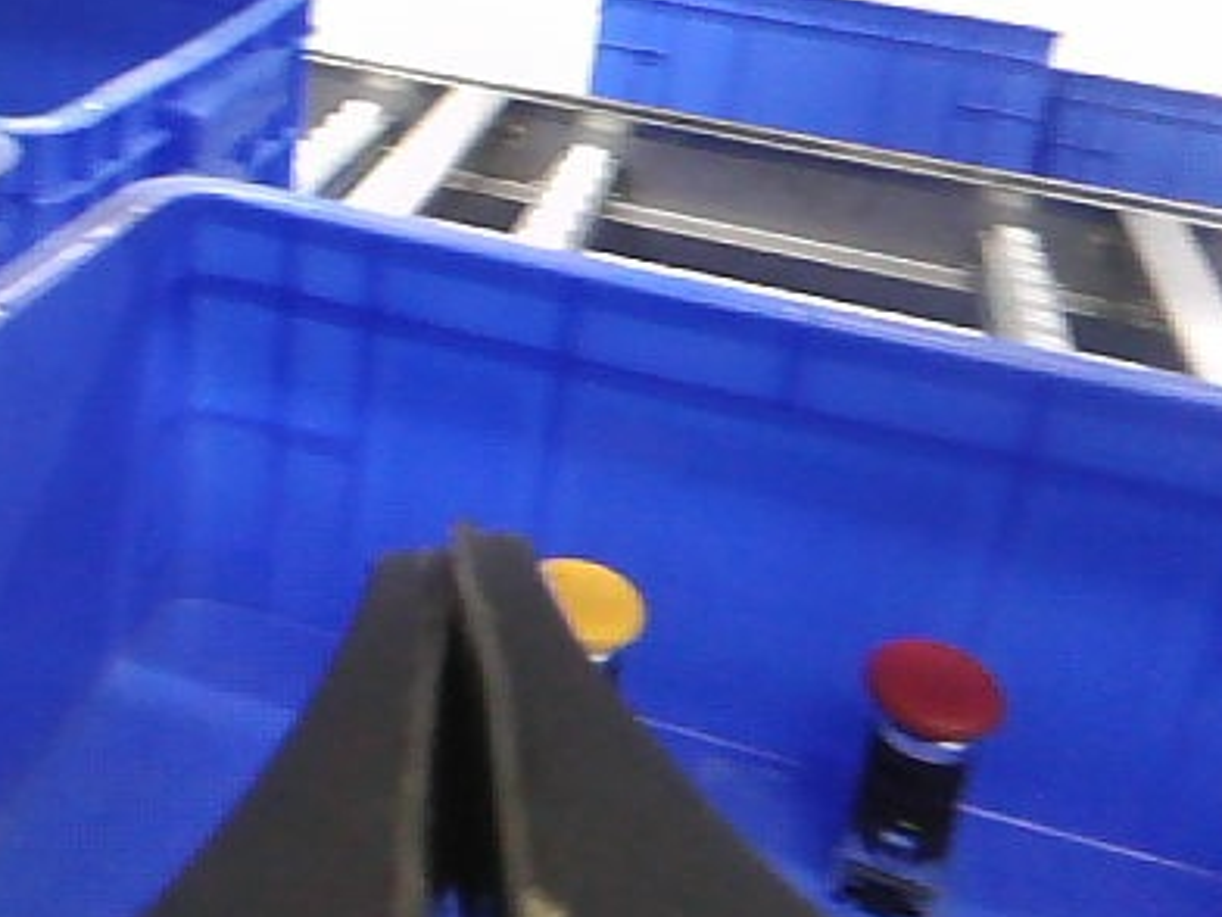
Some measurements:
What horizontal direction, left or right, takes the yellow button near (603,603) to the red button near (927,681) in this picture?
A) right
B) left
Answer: A
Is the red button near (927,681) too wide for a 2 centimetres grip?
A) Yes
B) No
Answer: A
